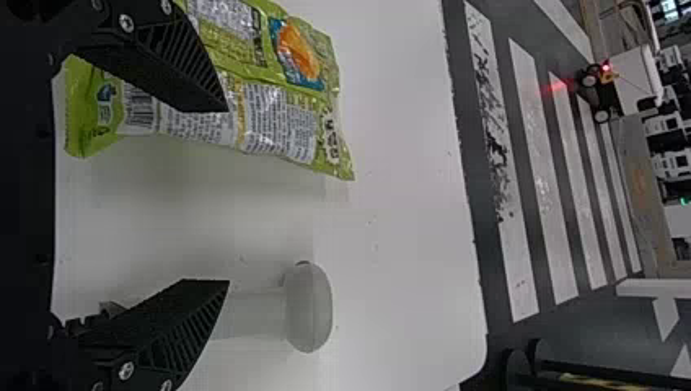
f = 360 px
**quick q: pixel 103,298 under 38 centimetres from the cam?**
Yes

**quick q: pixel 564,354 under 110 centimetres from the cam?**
No

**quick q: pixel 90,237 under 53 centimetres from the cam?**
Yes

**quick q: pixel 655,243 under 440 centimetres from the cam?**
No

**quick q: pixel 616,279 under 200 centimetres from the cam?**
No

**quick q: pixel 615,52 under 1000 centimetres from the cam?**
Yes

